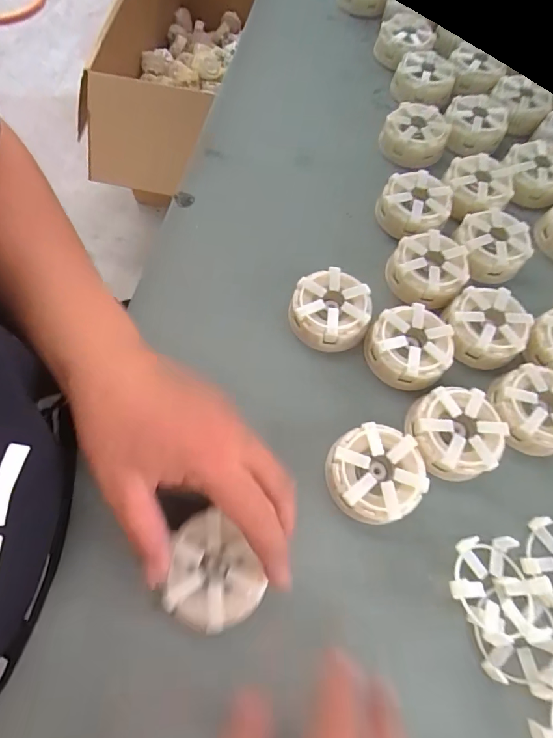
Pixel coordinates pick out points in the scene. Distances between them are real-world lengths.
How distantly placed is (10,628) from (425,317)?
1.025 ft

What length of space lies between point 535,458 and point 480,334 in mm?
95

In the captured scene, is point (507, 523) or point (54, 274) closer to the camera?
point (54, 274)

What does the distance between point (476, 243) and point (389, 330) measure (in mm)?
110

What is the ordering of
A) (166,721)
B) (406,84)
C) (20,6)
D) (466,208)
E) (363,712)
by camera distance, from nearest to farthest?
(363,712) < (166,721) < (466,208) < (406,84) < (20,6)

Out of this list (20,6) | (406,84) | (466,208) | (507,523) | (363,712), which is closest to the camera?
(363,712)

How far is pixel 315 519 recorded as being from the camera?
0.274 metres

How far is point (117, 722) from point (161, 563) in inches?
3.47

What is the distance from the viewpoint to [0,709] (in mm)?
221

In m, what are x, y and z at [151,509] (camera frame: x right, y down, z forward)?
(-0.068, 0.076, 0.223)

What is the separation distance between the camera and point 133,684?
23.1 cm

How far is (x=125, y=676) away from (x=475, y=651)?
0.206 metres

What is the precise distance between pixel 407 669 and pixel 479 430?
0.499 ft

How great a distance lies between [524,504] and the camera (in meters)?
0.279

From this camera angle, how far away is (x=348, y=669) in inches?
7.84

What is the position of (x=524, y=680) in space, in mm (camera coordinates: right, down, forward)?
(144, 182, 239)

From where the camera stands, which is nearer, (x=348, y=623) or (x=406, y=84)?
(x=348, y=623)

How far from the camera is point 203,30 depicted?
44.23 inches

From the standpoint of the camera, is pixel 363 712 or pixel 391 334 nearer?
pixel 363 712

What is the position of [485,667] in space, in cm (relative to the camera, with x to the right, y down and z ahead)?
(12.2, 17.4, 23.9)

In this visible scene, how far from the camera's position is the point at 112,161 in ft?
3.429

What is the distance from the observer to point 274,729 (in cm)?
18.1

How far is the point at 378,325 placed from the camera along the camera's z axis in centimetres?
30.5
